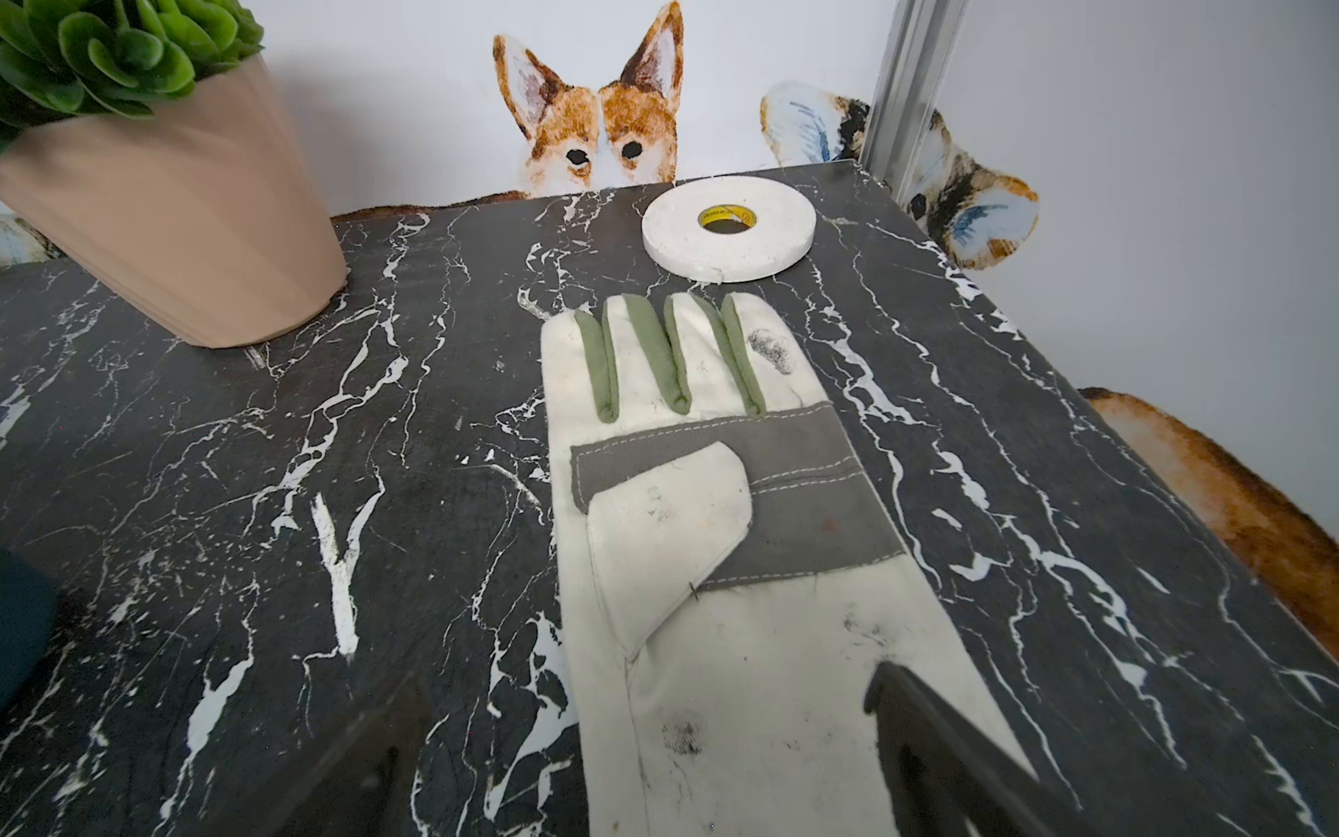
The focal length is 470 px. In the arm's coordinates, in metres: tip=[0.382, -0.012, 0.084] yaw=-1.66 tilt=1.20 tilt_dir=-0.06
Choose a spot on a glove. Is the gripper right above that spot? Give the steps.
Glove: pixel (694, 507)
Going straight down, the gripper lands at: (665, 757)
Offset right in the picture ~ 0.013 m
Offset up in the picture ~ 0.079 m
Picture right, in the arm's axes = (cos(yaw), sin(yaw)) = (cos(-1.66), sin(-1.66)) = (-0.089, -0.996)
Picture up, in the arm's axes = (-sin(yaw), cos(yaw)) = (0.996, -0.089)
Move = offset right * picture right + offset up * picture up = 0.013 * (-0.089, -0.996) + 0.079 * (0.996, -0.089) = (0.078, -0.020) m
New position = tip + move = (0.382, -0.012) + (0.078, -0.020) = (0.460, -0.032) m
Length of the move = sqrt(0.078**2 + (-0.020)**2) = 0.081 m
Lined up (within 0.02 m)? 0.081 >= 0.02, so no
